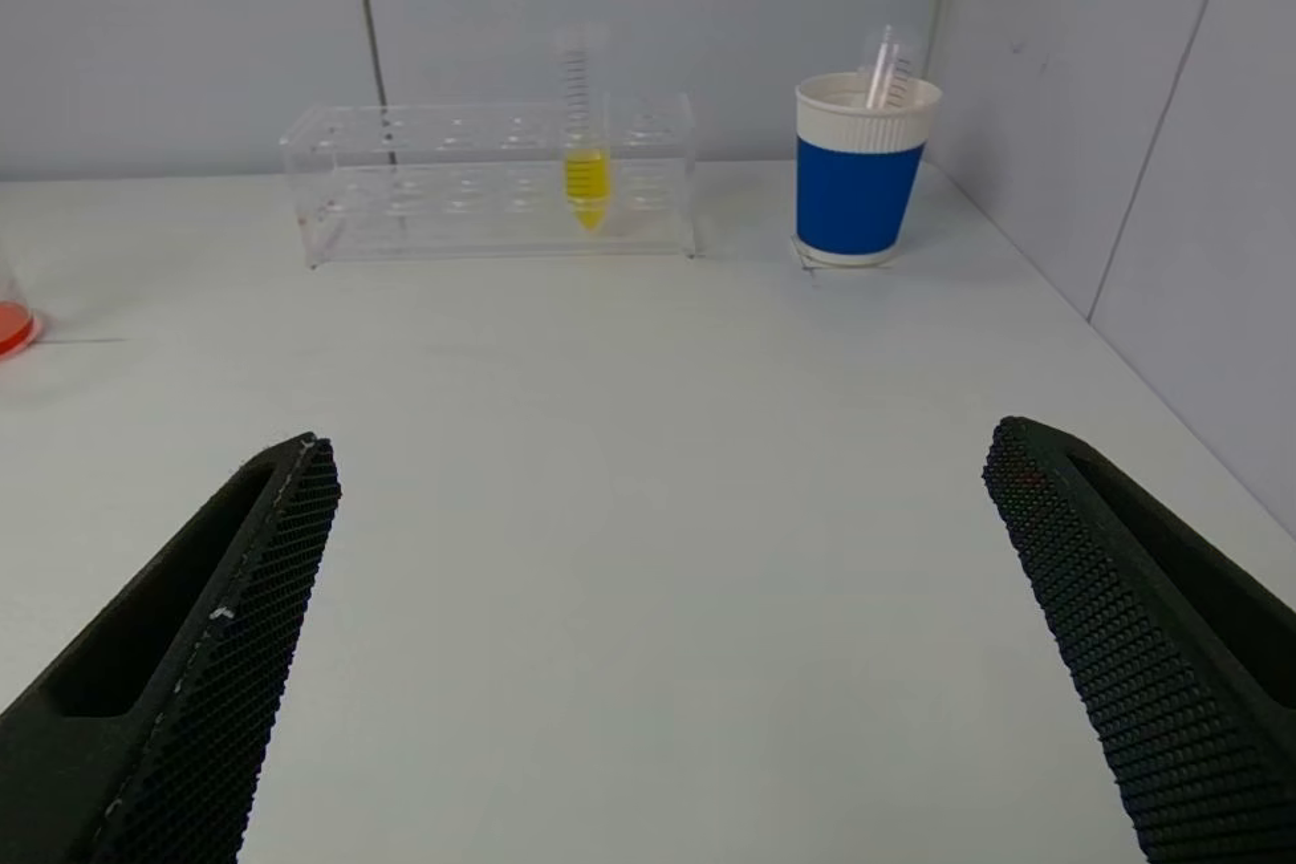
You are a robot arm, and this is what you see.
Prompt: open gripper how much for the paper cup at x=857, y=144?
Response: 2.5 inches.

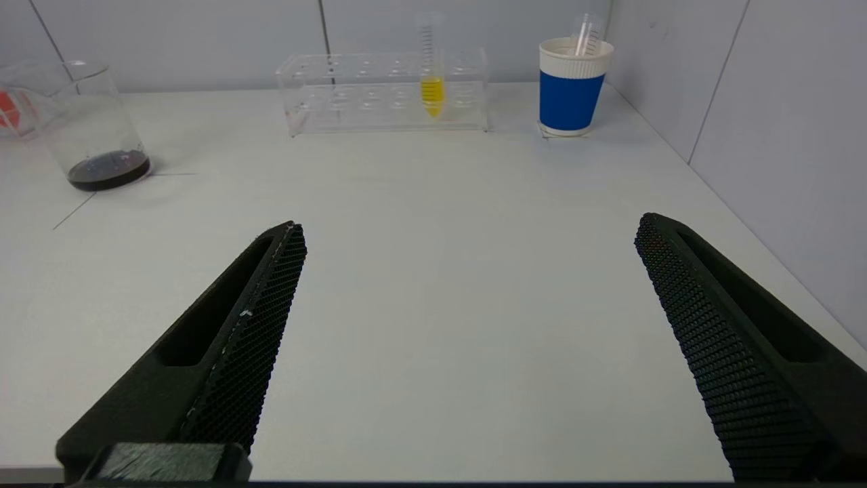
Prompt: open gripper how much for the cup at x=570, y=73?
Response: 2.5 inches.

